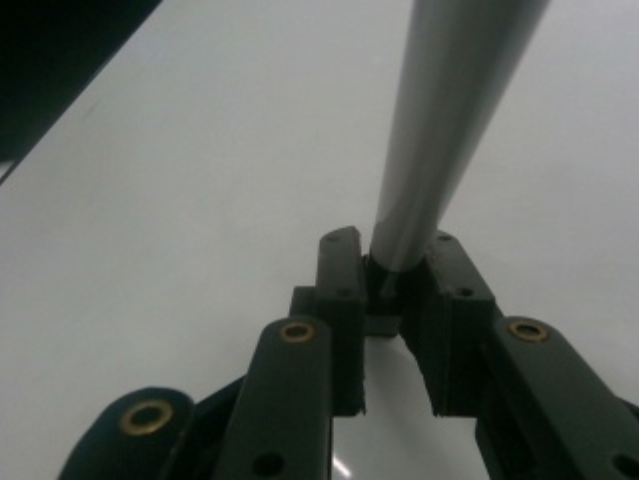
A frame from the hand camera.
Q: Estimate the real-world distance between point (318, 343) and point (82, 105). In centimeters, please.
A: It's about 22.4 centimeters.
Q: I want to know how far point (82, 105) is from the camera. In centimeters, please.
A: About 23.6 centimeters from the camera.
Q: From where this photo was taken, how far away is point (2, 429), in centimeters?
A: Point (2, 429) sits about 16.2 centimeters away.
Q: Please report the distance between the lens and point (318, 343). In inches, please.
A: 2.8 inches from the camera.
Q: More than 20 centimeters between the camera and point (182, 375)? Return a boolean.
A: False
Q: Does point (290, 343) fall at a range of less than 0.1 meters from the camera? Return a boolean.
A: True
